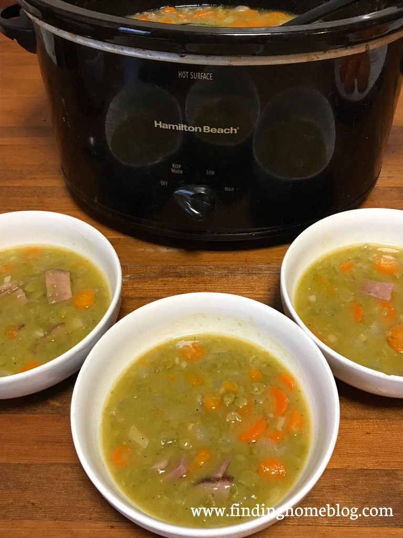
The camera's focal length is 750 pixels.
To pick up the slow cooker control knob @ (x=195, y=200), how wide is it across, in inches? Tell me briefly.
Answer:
Best guess: 1.4 inches.
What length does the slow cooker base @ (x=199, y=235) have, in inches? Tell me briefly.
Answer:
Estimated 9.9 inches.
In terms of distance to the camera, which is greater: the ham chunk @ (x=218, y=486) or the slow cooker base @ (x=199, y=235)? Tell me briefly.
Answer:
Probably the slow cooker base.
